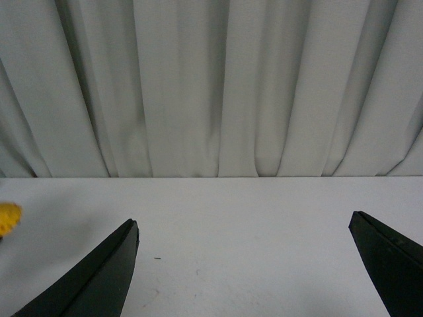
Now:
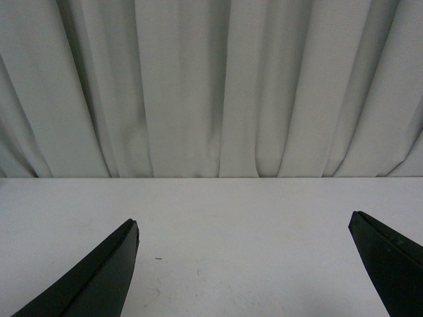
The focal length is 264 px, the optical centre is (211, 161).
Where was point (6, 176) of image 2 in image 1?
[5, 175]
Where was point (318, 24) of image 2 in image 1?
[317, 22]
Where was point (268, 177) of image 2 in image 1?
[267, 176]
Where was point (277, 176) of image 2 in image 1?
[276, 175]
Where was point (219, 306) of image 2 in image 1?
[218, 306]
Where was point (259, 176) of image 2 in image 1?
[258, 175]
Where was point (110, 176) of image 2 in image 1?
[109, 175]
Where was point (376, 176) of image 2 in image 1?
[375, 175]
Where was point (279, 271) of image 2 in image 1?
[278, 271]
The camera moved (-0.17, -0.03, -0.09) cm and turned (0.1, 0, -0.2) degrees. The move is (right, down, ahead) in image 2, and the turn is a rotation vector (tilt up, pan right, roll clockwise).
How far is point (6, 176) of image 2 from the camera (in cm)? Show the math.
Same point in image 1: (5, 175)
Lens distortion: small
Corrected for the turn = (5, 175) rotated by (-0.1, 0, 0.2) degrees = (5, 175)
Disparity in x = 5 - 6 = -1 px, too small to triangulate
Depth by eye ~ 59.3 cm
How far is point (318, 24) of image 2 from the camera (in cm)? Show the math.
Same point in image 1: (317, 22)
Lens distortion: small
Corrected for the turn = (317, 22) rotated by (-0.1, 0, 0.2) degrees = (317, 23)
Disparity in x = 317 - 318 = -1 px, too small to triangulate
Depth by eye ~ 38.7 cm
